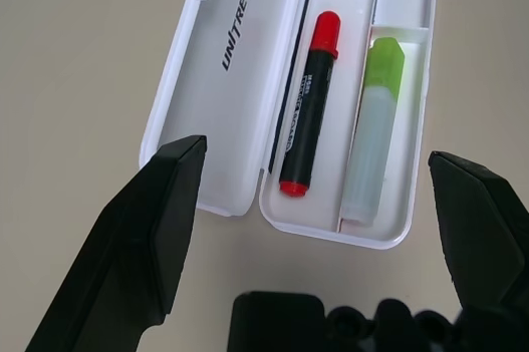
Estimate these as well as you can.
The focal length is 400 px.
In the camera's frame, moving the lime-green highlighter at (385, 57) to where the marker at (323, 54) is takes 0.037 meters left, 0.004 meters up and 0.012 meters forward.
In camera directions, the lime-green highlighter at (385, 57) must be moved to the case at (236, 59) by 0.087 meters left, 0.006 meters down and 0.021 meters back.
